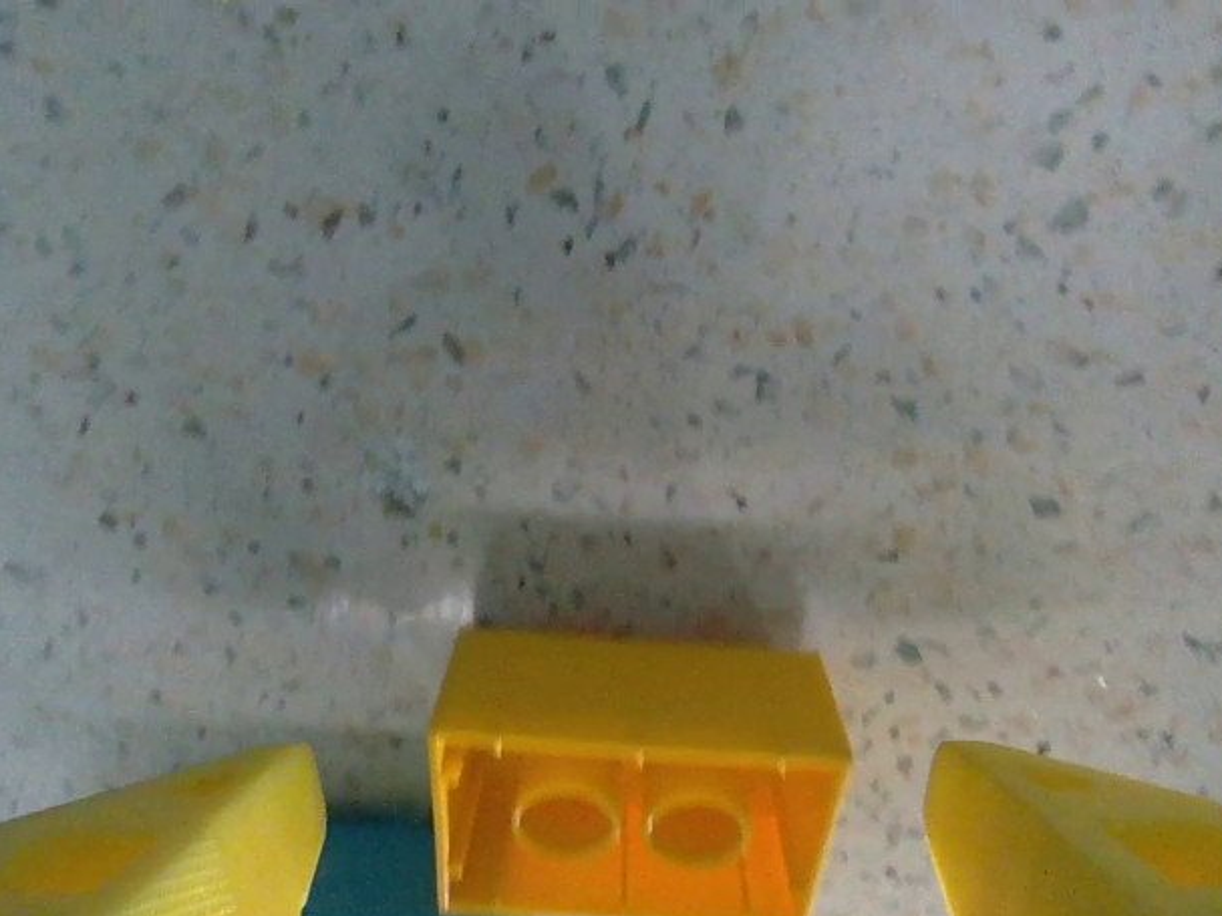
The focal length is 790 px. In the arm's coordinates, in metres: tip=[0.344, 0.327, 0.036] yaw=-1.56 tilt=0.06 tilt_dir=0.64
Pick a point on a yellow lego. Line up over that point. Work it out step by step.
Yellow lego: at (655, 784)
Spot straight below the gripper: (622, 783)
Error right in the image ~ 0.004 m
Error up in the image ~ -0.001 m
Image right, in the arm's axes = (cos(yaw), sin(yaw)) = (cos(-1.56), sin(-1.56)) = (0.011, -1.000)
Image up, in the arm's axes = (-sin(yaw), cos(yaw)) = (1.000, 0.011)
Move = error right * image right + error up * image up = 0.004 * (0.011, -1.000) + (-0.001) * (1.000, 0.011) = (-0.001, -0.004) m
New position = tip + move = (0.344, 0.327) + (-0.001, -0.004) = (0.343, 0.323) m
Length of the move = sqrt((-0.001)**2 + (-0.004)**2) = 0.004 m
Lined up before the move (within 0.02 m)? 0.004 < 0.02, so yes
